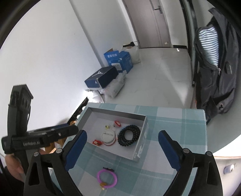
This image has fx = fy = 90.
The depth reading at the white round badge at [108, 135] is 0.254 m.
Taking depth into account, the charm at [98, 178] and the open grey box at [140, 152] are 0.126 m apart.
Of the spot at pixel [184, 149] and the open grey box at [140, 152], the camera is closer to the spot at pixel [184, 149].
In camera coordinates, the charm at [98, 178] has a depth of 0.173 m.
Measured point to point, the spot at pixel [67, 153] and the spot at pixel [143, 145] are 0.182 m apart.
